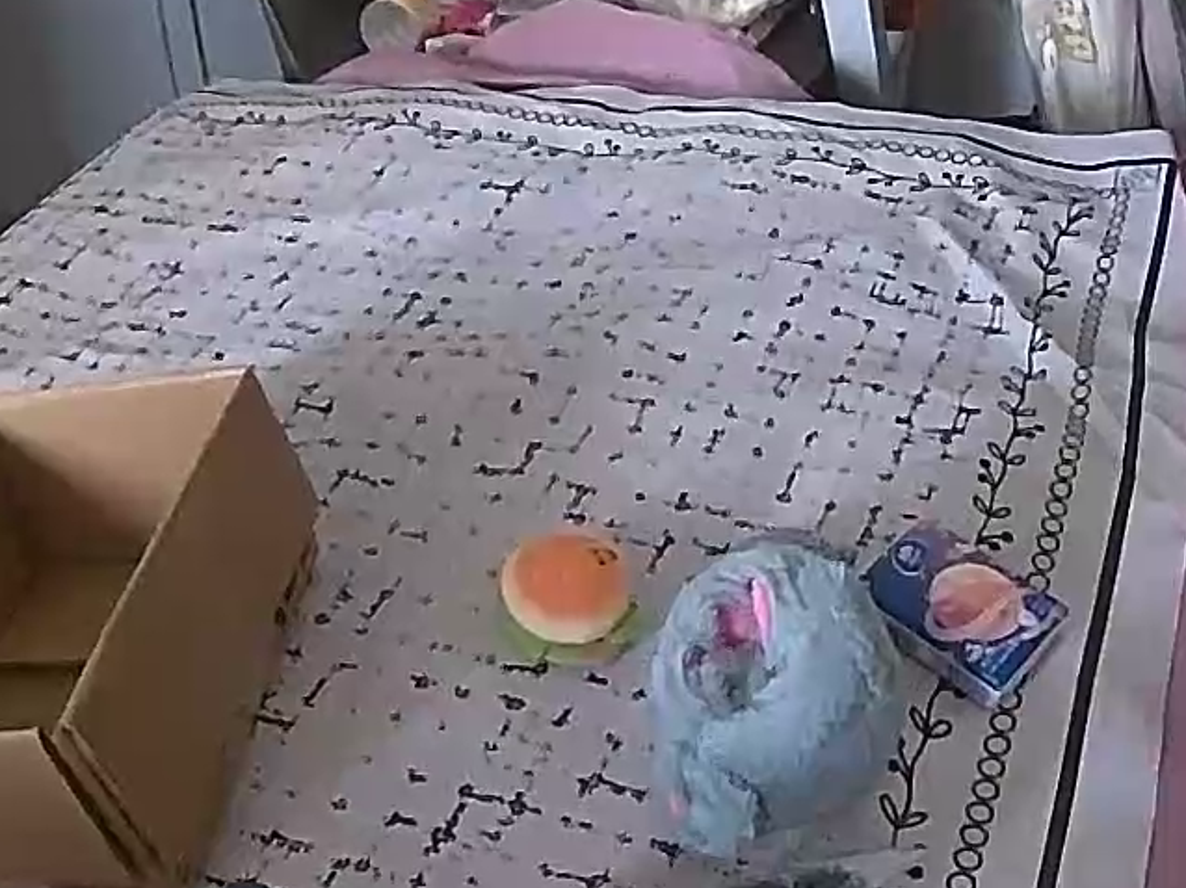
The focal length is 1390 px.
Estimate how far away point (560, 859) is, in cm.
45.8
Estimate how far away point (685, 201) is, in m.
0.81
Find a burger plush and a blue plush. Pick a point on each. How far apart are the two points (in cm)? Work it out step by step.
Burger plush: at (567, 593), depth ~ 51.4 cm
Blue plush: at (768, 684), depth ~ 44.4 cm
Difference across the image ~ 7.8 cm
Depth difference = 51.4 - 44.4 = 7.0 cm
Straight-line distance = sqrt(difference across the image**2 + depth difference**2) = sqrt(7.8**2 + 7.0**2) = 10.5 cm
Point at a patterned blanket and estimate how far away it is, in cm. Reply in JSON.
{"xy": [510, 301], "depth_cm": 74.2}
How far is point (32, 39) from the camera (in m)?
1.65
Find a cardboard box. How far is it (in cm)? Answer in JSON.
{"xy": [45, 638], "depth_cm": 54.7}
